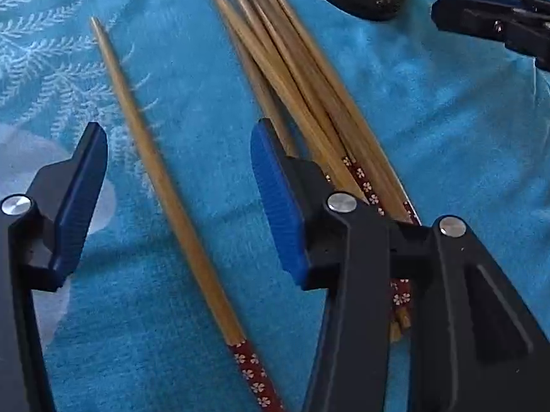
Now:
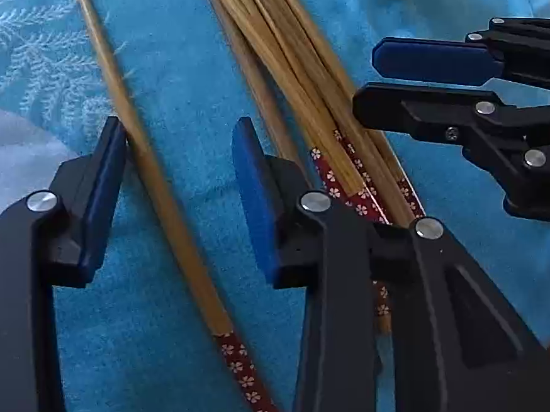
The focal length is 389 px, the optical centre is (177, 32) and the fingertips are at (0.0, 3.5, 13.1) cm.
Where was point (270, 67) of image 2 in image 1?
[284, 98]
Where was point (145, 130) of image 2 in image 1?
[164, 155]
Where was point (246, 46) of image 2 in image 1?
[262, 78]
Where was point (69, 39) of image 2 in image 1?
[97, 69]
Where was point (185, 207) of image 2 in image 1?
[204, 227]
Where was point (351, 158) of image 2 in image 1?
[359, 182]
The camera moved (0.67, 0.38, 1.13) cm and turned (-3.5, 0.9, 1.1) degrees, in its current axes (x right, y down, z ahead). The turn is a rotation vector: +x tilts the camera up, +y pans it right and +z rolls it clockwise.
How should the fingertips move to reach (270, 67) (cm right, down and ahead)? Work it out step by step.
Match in image 1: (284, 98)
Lens distortion: small
Corrected for the turn = (284, 98) rotated by (3.5, -0.9, -1.1) degrees = (278, 72)
Parallax in x = 278 - 270 = 8 px, too small to triangulate
Estimated depth ≈ 15.4 cm
Right of the camera = (x - centre x) · depth / focal length = (270 - 177) · 15.4 / 389 = 3.7 cm
Down from the camera = (y - centre y) · depth / focal length = (67 - 32) · 15.4 / 389 = 1.4 cm
From the fingertips = (right, down, depth) - fingertips = (3.7, 1.4, 15.4) - (0.0, 3.5, 13.1) = (3.7, -2.1, 2.3) cm
Would the fingertips close on that exact spot? no
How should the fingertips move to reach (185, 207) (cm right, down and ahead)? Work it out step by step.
Match in image 1: (204, 227)
Lens distortion: too large to triangulate
Estimated depth ≈ 11.8 cm
Right of the camera ≈ 0.3 cm
Down from the camera ≈ 5.7 cm
From the fingertips = (right, down, depth) - fingertips = (0.3, 5.7, 11.8) - (0.0, 3.5, 13.1) = (0.3, 2.2, -1.3) cm
Would the fingertips close on that exact spot? no
